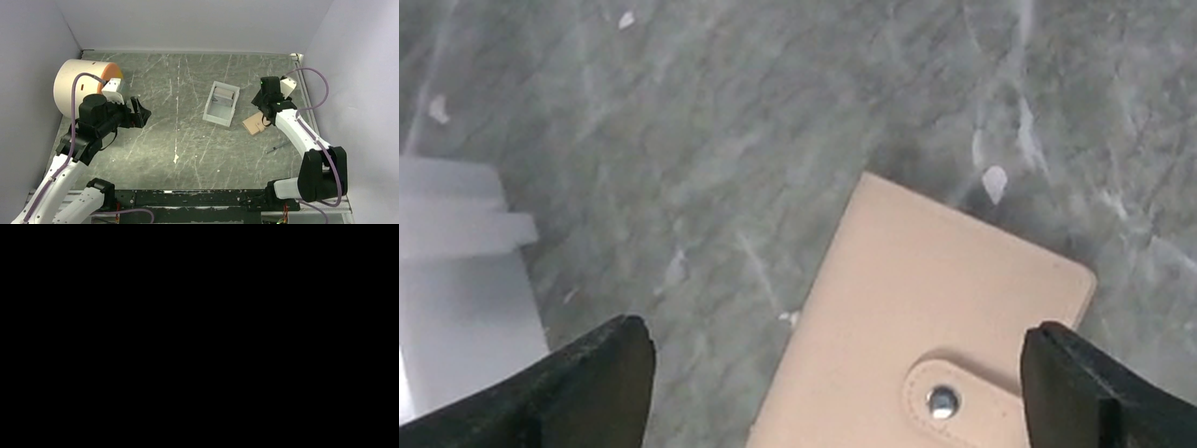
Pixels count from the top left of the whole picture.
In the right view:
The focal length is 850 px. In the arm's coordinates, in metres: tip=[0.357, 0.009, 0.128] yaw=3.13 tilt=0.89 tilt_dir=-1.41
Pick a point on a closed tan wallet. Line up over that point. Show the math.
Closed tan wallet: pixel (895, 349)
Spot straight below the gripper: (931, 289)
Error right in the picture ≈ -0.011 m
Error up in the picture ≈ -0.019 m
Picture right, in the arm's axes = (cos(yaw), sin(yaw)) = (cos(3.13), sin(3.13)) = (-1.000, 0.012)
Picture up, in the arm's axes = (-sin(yaw), cos(yaw)) = (-0.012, -1.000)
Move = error right · picture right + error up · picture up = -0.011 · (-1.000, 0.012) + (-0.019) · (-0.012, -1.000) = (0.011, 0.019) m
Target = tip + move = (0.357, 0.009) + (0.011, 0.019) = (0.368, 0.028) m
Length of the move = √(0.011² + 0.019²) = 0.022 m
Lined up already (within 0.02 m)? 0.022 ≥ 0.02, so no
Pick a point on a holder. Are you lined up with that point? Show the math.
Holder: pixel (433, 308)
Spot straight below the gripper: (931, 289)
Error right in the picture ≈ -0.130 m
Error up in the picture ≈ -0.005 m
Picture right, in the arm's axes = (cos(yaw), sin(yaw)) = (cos(3.13), sin(3.13)) = (-1.000, 0.012)
Picture up, in the arm's axes = (-sin(yaw), cos(yaw)) = (-0.012, -1.000)
Move = error right · picture right + error up · picture up = -0.130 · (-1.000, 0.012) + (-0.005) · (-0.012, -1.000) = (0.130, 0.003) m
Target = tip + move = (0.357, 0.009) + (0.130, 0.003) = (0.487, 0.012) m
Length of the move = √(0.130² + 0.003²) = 0.130 m
Lined up (within 0.02 m)? 0.130 ≥ 0.02, so no
